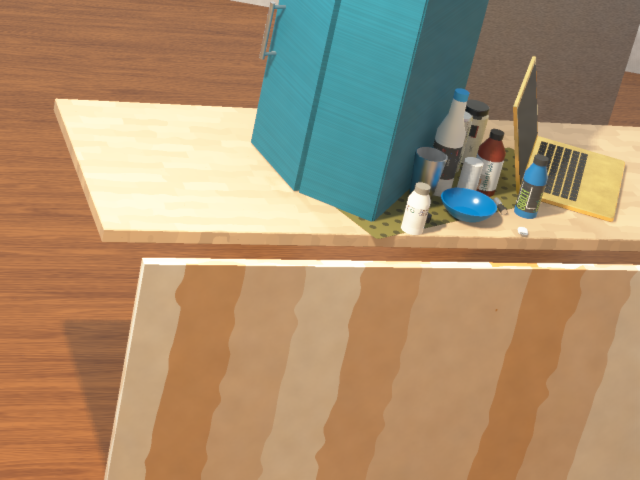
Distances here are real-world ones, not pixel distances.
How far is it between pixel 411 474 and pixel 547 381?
31.8 centimetres

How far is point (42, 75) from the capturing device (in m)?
5.726

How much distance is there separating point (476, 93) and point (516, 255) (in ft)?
1.792

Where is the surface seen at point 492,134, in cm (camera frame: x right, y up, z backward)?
(36.2, 22.1, -345.2)

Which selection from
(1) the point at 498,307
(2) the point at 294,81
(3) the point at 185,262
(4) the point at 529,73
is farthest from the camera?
(4) the point at 529,73

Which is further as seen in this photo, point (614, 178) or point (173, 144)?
point (614, 178)

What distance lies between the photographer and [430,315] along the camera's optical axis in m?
2.989

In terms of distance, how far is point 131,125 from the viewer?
346.2cm

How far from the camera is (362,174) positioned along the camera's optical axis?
3.269 metres

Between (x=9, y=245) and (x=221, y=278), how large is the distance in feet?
6.653

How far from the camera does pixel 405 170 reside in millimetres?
3380

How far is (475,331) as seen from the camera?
9.979 feet

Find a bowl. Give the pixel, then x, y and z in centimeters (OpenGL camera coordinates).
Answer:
(468, 204), at (31.1, 7.4, -343.8)

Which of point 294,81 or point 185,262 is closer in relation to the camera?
point 185,262

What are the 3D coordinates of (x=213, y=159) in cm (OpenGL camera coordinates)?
(-22.0, 16.7, -340.2)

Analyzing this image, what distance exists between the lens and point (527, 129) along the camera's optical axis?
362.5cm

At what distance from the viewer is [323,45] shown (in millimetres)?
3196

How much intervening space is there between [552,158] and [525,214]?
1.023 feet

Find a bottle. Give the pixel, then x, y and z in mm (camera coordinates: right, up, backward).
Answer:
(417, 210), at (193, 59, -3262)
